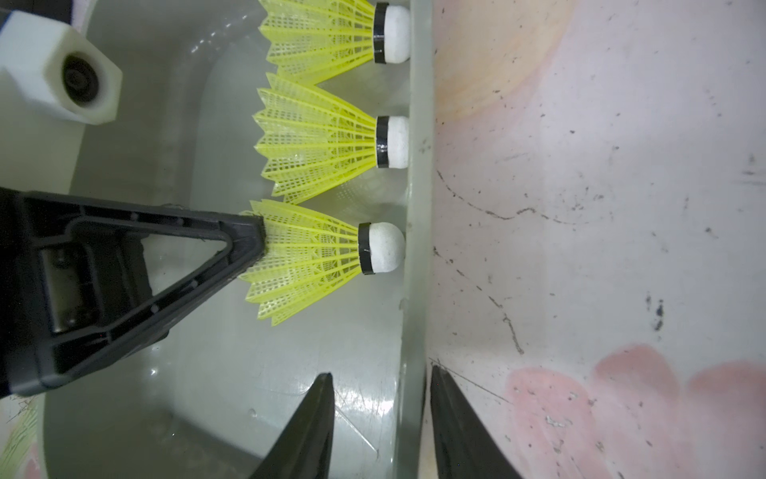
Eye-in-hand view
the shuttlecock seen at (323, 142) horizontal offset from tool tip: Left: 1.2 in.
the shuttlecock seen at (323, 142) z distance from camera: 5.5 in.
